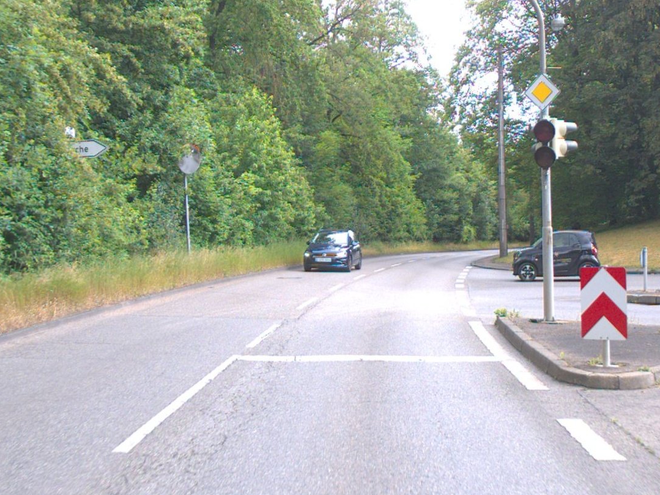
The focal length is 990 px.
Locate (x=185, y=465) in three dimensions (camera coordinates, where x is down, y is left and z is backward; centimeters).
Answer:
(140, 97, -670)

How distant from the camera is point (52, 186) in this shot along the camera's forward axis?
18009 millimetres

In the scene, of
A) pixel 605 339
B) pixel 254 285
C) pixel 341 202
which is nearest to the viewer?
pixel 605 339

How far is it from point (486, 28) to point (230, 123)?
18433 mm

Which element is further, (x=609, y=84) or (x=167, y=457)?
(x=609, y=84)

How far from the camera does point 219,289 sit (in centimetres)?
2667

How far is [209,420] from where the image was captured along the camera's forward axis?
845 centimetres

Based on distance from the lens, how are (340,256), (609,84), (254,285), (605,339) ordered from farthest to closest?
(609,84)
(340,256)
(254,285)
(605,339)

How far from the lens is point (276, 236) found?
37674mm

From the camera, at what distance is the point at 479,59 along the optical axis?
178 ft

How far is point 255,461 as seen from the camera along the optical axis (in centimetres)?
689

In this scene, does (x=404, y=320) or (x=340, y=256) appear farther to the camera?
(x=340, y=256)

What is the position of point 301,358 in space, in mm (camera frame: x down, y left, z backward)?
(1355, 366, -12711)

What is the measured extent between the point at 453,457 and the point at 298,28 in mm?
43250

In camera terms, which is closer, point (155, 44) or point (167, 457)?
point (167, 457)

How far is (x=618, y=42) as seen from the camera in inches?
1801

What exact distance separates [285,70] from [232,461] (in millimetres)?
43103

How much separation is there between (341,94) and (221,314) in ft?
127

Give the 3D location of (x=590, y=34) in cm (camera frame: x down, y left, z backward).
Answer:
(-1029, -1322, -4962)

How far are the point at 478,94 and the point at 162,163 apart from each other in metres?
30.5

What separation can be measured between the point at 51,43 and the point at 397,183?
2153 inches

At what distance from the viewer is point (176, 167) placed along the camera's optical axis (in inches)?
1183

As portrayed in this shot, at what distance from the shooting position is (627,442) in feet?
24.4
